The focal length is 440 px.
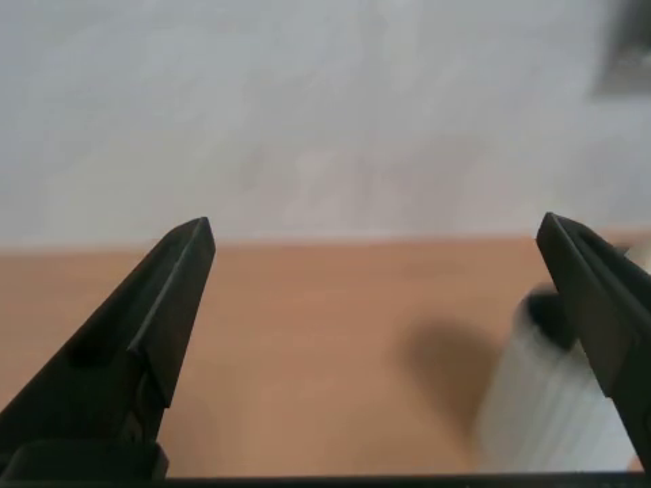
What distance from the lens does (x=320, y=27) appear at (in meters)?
0.684

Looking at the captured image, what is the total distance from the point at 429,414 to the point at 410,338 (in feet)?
0.424

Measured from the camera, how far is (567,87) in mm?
757

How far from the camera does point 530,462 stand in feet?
1.322

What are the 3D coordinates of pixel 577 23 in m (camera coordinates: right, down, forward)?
(0.418, -0.367, 0.701)

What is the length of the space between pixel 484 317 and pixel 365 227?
1.024 ft

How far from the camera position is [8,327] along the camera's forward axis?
63.1 cm

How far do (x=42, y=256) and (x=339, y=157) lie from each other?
54.8 cm

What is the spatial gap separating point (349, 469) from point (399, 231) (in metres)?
0.539

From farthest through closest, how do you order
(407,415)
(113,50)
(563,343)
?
(113,50) → (407,415) → (563,343)

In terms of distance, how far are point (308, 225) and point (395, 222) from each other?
17.8 cm

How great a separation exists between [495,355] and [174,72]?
66.0 cm

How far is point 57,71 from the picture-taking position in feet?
2.281

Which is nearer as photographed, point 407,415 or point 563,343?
point 563,343

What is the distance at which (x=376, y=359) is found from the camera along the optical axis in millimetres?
605

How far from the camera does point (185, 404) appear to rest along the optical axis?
1.753 ft

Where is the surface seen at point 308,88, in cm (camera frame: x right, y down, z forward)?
(-2.8, -25.9, 73.3)

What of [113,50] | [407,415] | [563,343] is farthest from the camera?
[113,50]

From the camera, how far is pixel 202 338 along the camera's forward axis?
2.059ft

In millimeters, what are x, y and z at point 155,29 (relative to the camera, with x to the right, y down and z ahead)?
(-258, -326, 671)

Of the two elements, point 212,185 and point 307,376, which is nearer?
point 307,376

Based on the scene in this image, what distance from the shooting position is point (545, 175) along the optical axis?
2.814 feet

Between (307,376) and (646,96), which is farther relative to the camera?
(646,96)
